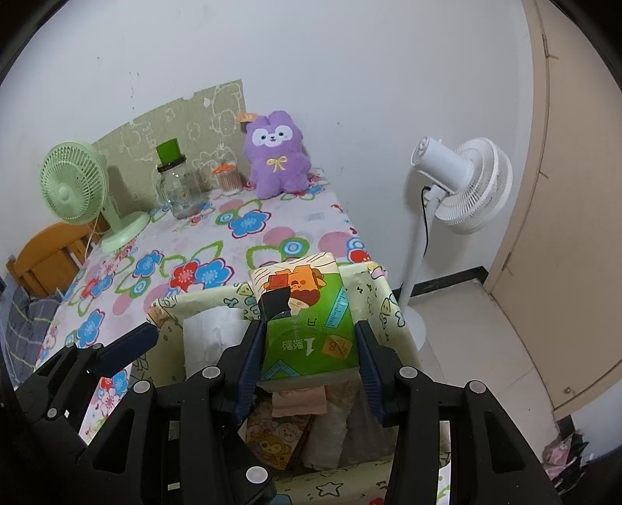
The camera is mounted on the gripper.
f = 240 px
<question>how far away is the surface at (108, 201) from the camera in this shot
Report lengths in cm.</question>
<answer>Around 43.7 cm.</answer>
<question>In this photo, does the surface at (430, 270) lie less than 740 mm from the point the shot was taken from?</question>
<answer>nope</answer>
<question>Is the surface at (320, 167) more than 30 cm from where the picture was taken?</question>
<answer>yep</answer>
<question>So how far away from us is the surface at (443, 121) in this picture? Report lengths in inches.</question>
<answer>Its depth is about 21.8 in.</answer>
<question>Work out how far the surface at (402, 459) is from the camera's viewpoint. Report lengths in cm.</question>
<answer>Approximately 4.2 cm.</answer>
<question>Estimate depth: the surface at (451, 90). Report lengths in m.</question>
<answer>That's 0.482 m.</answer>
